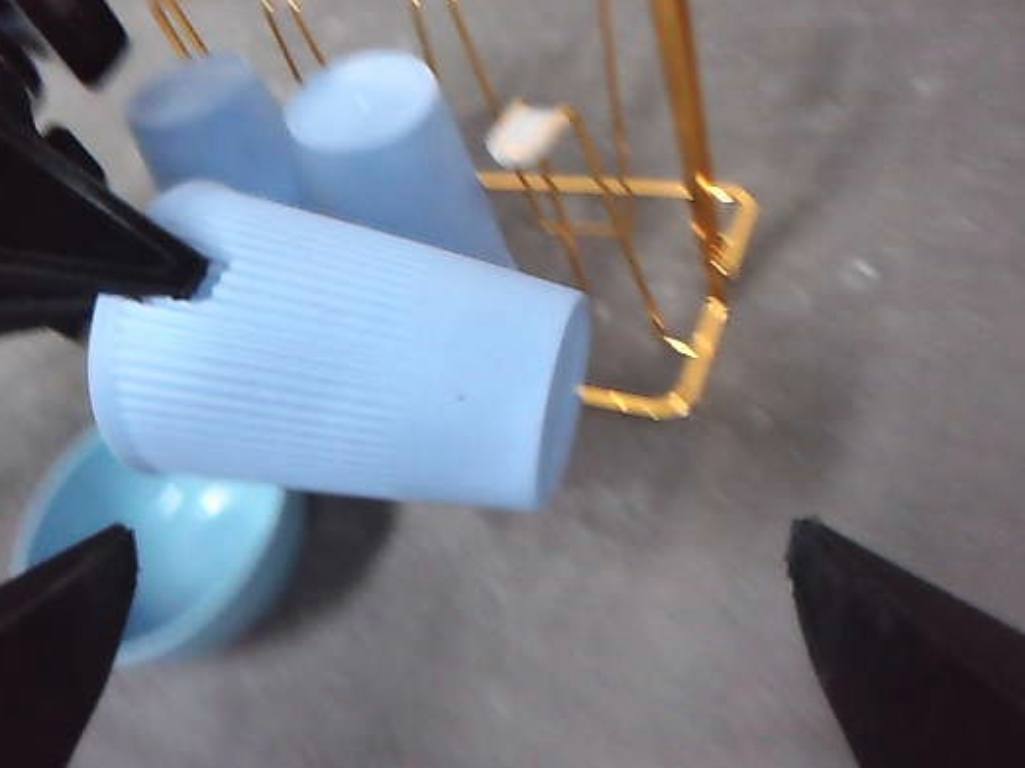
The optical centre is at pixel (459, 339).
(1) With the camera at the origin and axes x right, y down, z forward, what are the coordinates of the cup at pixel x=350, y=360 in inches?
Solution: (-1.0, 0.2, 8.3)
